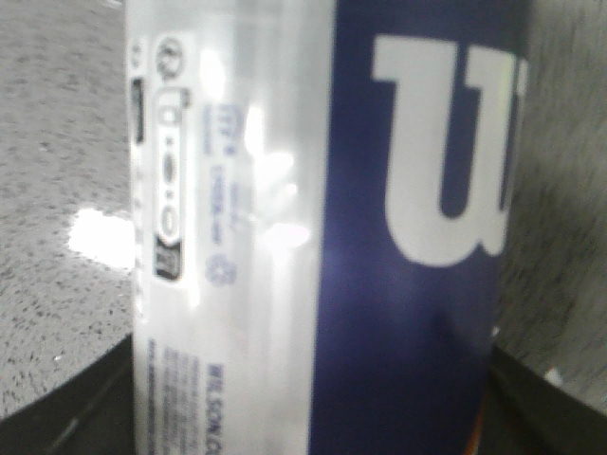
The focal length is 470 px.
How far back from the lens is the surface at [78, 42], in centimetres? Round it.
19
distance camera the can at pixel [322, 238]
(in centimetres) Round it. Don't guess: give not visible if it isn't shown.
6
